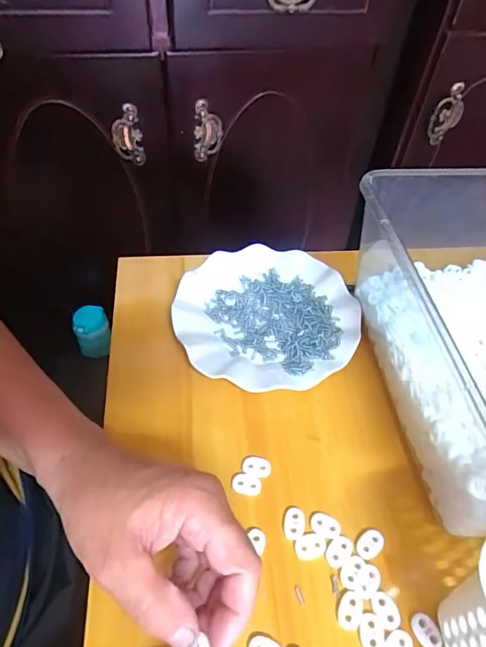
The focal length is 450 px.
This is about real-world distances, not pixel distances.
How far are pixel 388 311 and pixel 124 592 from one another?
0.305 m

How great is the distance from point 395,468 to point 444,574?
8.0cm

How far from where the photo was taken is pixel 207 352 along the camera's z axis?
0.430 metres

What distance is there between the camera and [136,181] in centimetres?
69.8

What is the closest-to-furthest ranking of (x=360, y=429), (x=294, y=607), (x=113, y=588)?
(x=113, y=588) → (x=294, y=607) → (x=360, y=429)

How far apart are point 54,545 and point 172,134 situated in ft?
1.767

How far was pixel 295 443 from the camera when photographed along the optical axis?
1.270 feet

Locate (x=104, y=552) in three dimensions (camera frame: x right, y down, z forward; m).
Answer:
(-0.070, 0.115, 0.228)

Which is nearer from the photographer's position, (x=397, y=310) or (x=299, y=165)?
(x=397, y=310)

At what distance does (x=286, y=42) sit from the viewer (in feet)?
1.961

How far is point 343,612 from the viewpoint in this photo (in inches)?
12.11

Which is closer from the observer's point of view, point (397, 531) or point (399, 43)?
point (397, 531)

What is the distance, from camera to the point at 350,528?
0.346 meters

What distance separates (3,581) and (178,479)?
0.223 meters

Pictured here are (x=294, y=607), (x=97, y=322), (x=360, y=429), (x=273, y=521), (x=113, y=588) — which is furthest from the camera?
(x=97, y=322)

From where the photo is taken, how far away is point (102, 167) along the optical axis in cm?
67.7

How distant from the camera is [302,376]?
1.340ft

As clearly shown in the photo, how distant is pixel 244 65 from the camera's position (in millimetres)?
612

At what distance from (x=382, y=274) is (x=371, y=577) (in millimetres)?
284

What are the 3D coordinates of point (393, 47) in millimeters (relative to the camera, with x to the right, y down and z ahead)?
(218, -399, 656)

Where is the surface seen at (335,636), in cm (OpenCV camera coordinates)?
(6.1, 20.7, 29.9)

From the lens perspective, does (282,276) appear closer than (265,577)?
No

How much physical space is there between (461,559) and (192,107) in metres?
0.608
